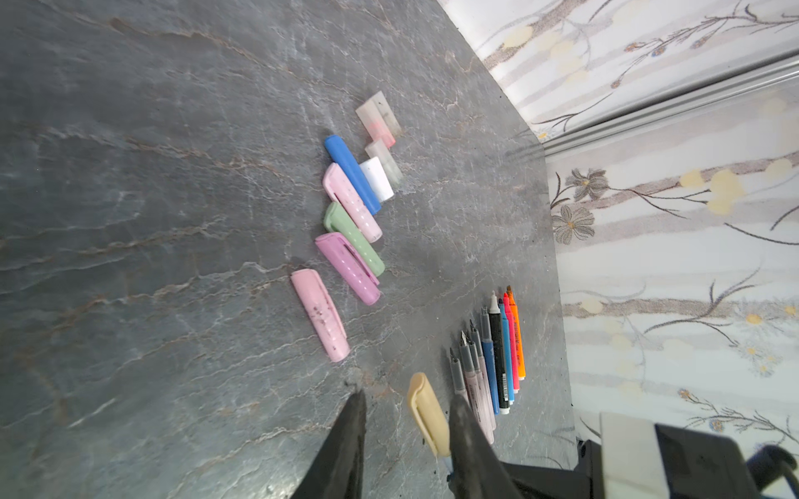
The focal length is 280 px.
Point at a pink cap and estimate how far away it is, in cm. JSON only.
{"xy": [306, 281], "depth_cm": 15.6}
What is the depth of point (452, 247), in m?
0.305
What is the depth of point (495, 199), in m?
0.418
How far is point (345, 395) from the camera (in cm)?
17.8
